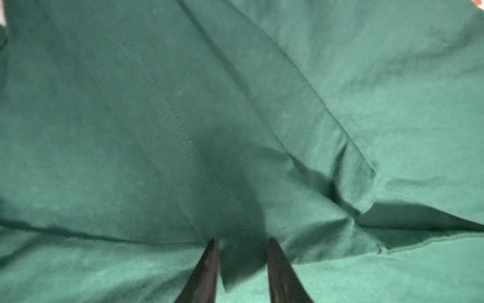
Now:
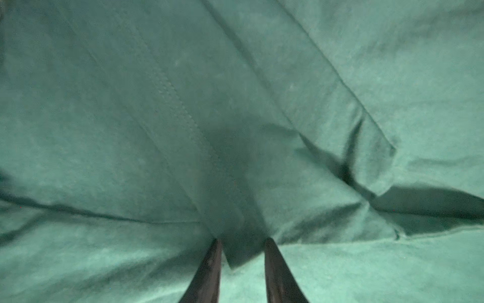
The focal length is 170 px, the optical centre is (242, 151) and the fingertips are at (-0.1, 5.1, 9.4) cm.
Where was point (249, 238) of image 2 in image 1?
[245, 257]
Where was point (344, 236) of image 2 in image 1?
[336, 252]
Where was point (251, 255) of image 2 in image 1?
[246, 274]
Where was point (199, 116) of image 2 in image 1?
[199, 142]
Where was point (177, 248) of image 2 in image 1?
[172, 270]
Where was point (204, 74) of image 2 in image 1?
[205, 103]
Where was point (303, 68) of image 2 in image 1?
[294, 98]
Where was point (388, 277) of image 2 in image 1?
[371, 289]
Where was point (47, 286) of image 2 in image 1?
out of view
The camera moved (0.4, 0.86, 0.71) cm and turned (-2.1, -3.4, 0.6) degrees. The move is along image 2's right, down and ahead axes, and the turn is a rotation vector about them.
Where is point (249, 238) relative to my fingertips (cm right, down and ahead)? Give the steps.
Same point in image 1: (245, 257)
Lens distortion: small, but non-square pixels can throw off triangulation
Estimated depth ≈ 9.6 cm
Right of the camera ≈ 0.4 cm
Down from the camera ≈ 4.6 cm
From the fingertips = (right, down, depth) - fingertips = (0.4, 4.6, 9.6) - (-0.1, 5.1, 9.4) = (0.5, -0.5, 0.2) cm
Between the fingers? yes
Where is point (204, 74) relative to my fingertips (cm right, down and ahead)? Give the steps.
Same point in image 1: (205, 103)
Lens distortion: small
Without the rotation = (205, 103) rotated by (2.1, 3.4, -0.6) degrees = (215, 97)
Shift in y = 97 - 74 = 23 px
Pixels from centre = 97 - 151 = -54 px
Depth = (focal length × move down - pixels from centre × move ahead) / shift = (170 × 0.86 - (-54) × 0.71) / 23 = (146.2 - (-38.34)) / 23 = 184.54 / 23 = 8.0 cm
Right of the camera ≈ -1.8 cm
Down from the camera ≈ -3.4 cm
From the fingertips = (right, down, depth) - fingertips = (-1.8, -3.4, 8.0) - (-0.1, 5.1, 9.4) = (-1.7, -8.5, -1.4) cm
Between the fingers? no
